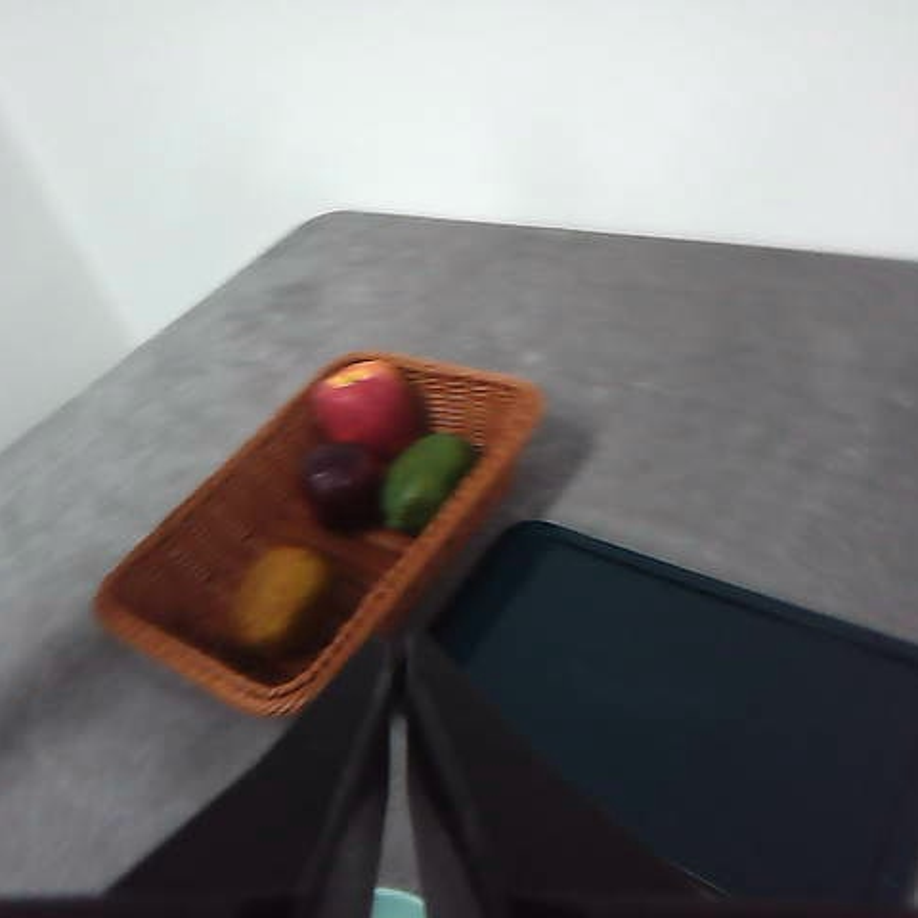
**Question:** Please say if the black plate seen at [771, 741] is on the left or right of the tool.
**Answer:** Right, no doubt.

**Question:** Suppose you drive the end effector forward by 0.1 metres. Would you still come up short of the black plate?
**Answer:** yes

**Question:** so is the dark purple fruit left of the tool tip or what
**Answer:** yes

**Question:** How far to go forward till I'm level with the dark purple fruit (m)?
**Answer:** 0.419 metres more.

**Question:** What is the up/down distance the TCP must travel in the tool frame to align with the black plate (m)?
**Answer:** Offset is 0.211 metres down.

